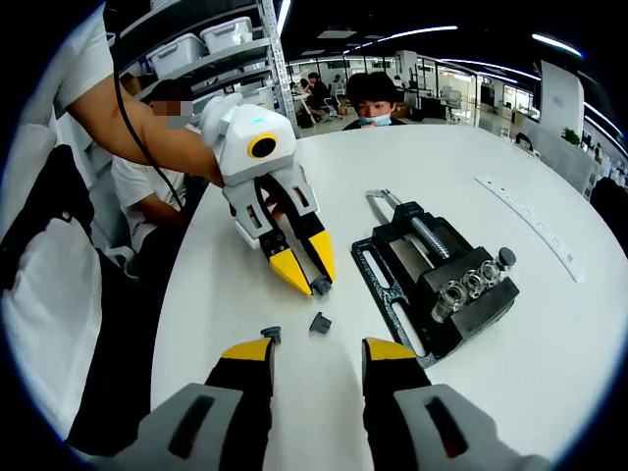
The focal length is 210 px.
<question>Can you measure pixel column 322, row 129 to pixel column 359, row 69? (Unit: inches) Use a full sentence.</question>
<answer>The direct distance between pixel column 322, row 129 and pixel column 359, row 69 works out to 115.9 in.</answer>
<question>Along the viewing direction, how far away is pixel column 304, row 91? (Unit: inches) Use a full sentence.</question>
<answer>Pixel column 304, row 91 sits 139.0 in from the camera.</answer>
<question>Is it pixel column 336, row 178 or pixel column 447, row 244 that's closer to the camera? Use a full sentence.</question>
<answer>Between pixel column 336, row 178 and pixel column 447, row 244, the one more in the foreground is pixel column 447, row 244.</answer>
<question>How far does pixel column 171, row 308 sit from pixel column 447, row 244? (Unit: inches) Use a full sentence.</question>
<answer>The distance separating pixel column 447, row 244 and pixel column 171, row 308 is roughly 13.0 in.</answer>
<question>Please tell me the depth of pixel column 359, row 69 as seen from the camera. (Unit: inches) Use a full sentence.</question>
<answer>From where the picture was taken, pixel column 359, row 69 is about 162.7 in away.</answer>
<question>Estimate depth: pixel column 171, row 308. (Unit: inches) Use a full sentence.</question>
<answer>Pixel column 171, row 308 appears at a camera distance of 8.1 in.</answer>
